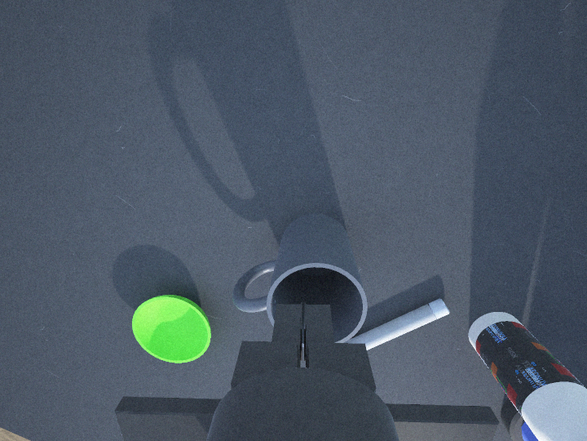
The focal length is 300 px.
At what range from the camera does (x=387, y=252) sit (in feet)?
0.970

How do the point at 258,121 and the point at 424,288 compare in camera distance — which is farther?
the point at 424,288

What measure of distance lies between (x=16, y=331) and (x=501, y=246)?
0.539 meters

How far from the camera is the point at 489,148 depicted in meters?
0.259

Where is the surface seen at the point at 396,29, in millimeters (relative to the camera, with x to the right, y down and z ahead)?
(80, -148, 234)

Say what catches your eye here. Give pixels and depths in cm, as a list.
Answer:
- bowl [172, 328]: 33.6 cm
- bottle [531, 378]: 24.0 cm
- mug [313, 283]: 28.9 cm
- marker [402, 324]: 30.5 cm

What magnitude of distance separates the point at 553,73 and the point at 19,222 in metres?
0.503

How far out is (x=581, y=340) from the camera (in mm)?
315

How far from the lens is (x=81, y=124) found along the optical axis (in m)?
0.272

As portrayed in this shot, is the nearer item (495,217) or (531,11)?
(531,11)

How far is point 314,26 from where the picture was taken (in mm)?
237

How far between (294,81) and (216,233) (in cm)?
15.8

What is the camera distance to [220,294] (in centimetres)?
32.3

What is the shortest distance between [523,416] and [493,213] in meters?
0.166

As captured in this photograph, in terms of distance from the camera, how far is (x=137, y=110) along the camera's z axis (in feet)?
0.871

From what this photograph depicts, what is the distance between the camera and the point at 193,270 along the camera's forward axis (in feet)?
1.034

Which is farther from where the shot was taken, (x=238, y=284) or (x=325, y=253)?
(x=238, y=284)

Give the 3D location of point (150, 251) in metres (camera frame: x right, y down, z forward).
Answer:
(-0.147, 0.032, 0.311)
